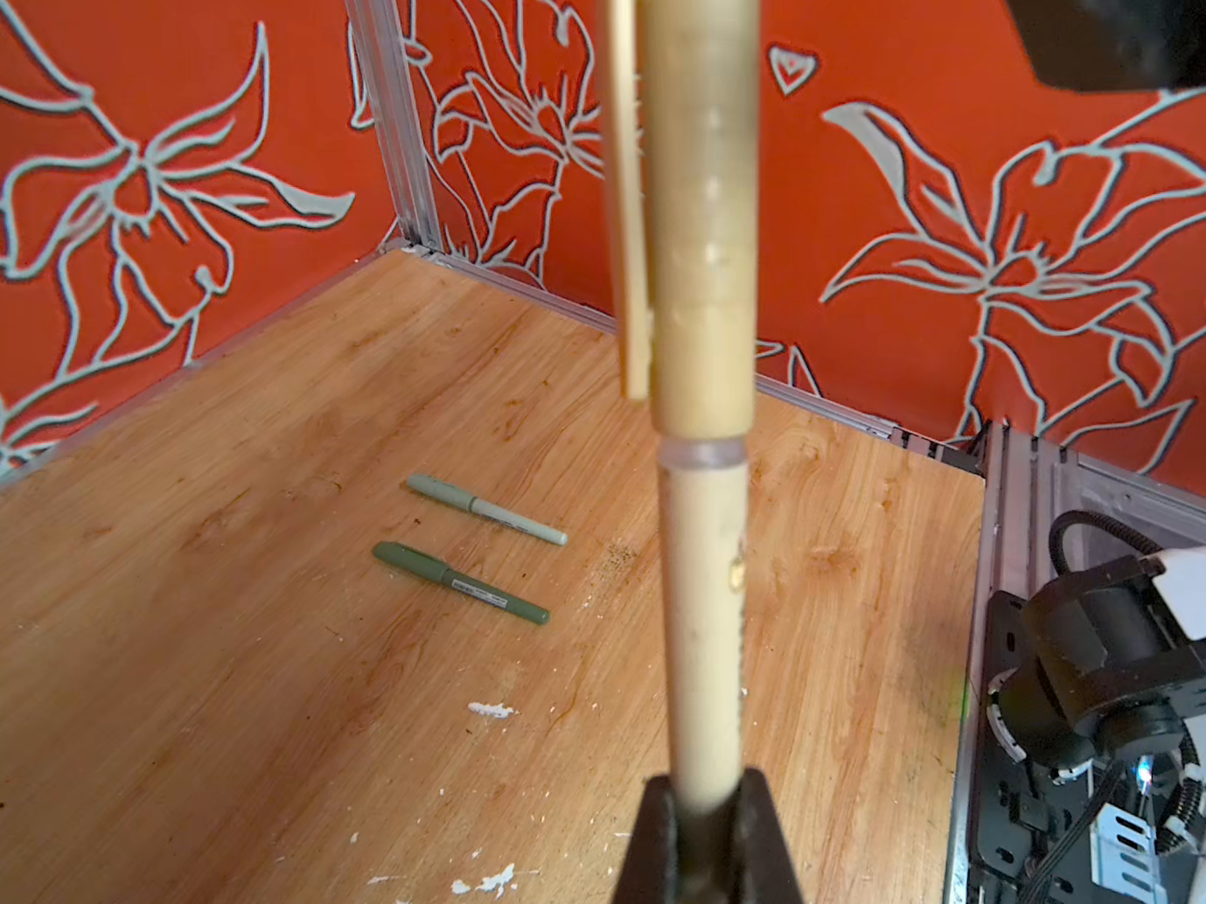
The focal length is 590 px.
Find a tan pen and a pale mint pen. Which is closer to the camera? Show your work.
Tan pen: at (684, 13), depth ≈ 5.6 cm
Pale mint pen: at (421, 483), depth ≈ 48.5 cm
Comparison: 5.6 < 48.5
Closer to the camera: tan pen
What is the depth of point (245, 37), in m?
0.526
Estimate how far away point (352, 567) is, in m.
0.435
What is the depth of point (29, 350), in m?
0.457
